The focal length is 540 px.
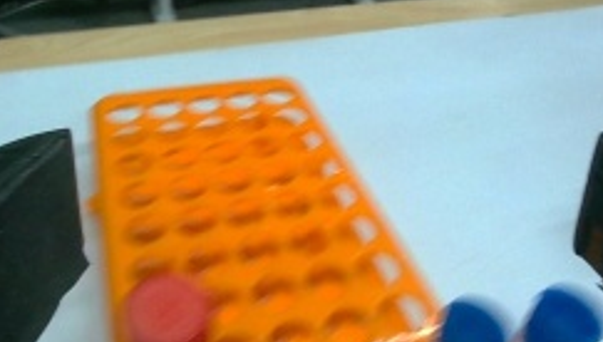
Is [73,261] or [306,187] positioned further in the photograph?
[306,187]

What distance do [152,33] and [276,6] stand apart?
1.54 m

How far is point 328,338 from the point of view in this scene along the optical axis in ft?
0.68

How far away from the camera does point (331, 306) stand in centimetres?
21.6

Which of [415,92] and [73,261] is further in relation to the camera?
[415,92]

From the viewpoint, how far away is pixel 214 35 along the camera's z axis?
20.02 inches

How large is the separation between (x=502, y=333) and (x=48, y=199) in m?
0.11

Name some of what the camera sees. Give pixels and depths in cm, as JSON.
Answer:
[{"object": "blue-capped tubes", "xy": [562, 328], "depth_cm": 13.5}, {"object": "red-capped tube", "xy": [167, 323], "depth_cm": 12.3}]

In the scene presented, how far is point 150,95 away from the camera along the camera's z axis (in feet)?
1.02

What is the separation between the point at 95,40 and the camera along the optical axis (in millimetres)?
484

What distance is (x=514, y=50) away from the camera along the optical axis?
1.652 ft

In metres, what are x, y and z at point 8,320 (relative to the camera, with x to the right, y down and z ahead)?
(-0.038, 0.020, 0.070)

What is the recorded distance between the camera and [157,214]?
0.797 feet

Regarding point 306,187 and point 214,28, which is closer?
point 306,187

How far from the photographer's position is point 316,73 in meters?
0.44

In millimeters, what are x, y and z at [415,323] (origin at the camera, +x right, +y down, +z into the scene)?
(45, 60, 218)

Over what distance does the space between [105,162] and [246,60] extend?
0.680 feet

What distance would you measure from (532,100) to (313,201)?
266 mm
